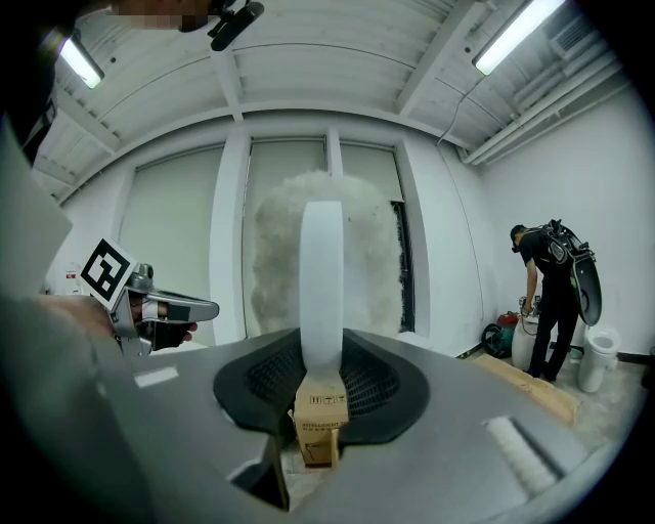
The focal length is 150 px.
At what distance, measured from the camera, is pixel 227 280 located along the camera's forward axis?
108.4cm

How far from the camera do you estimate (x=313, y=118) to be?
1288 millimetres

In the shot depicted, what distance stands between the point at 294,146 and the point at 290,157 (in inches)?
5.92

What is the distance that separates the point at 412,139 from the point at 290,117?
4.710 feet

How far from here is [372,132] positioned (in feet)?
4.593

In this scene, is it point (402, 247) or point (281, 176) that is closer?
point (281, 176)

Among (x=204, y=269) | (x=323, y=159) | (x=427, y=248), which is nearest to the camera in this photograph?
(x=204, y=269)

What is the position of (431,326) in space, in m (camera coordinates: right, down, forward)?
(1.010, 0.679, 1.239)

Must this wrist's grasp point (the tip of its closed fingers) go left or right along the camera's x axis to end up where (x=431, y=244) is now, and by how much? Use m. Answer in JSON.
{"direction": "right", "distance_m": 1.018}

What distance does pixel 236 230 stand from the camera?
1.189 m

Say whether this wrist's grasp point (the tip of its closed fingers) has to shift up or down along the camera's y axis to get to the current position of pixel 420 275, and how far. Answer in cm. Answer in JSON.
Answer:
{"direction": "down", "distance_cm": 14.1}

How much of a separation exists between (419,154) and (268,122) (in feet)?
5.547

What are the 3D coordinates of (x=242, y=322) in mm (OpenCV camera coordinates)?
(-710, 561, 1147)

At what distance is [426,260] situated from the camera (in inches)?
51.83

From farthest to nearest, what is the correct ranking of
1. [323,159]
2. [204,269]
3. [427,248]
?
[323,159] > [427,248] > [204,269]

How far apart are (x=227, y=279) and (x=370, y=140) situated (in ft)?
6.752

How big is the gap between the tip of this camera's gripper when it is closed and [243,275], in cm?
133.5

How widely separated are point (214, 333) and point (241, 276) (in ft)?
1.733

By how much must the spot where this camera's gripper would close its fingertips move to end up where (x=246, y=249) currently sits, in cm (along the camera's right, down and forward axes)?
(-69.3, -11.6, 115.0)

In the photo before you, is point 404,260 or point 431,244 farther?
point 404,260

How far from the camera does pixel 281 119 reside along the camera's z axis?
4.096ft

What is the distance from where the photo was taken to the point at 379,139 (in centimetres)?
149.4

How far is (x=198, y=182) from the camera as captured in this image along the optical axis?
122.5 centimetres

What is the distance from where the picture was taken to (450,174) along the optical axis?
1486 millimetres

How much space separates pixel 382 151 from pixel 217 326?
2.471 meters

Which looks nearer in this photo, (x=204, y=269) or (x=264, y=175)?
(x=204, y=269)

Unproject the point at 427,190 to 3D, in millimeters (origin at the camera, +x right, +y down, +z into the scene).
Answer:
(1061, -690, 1381)
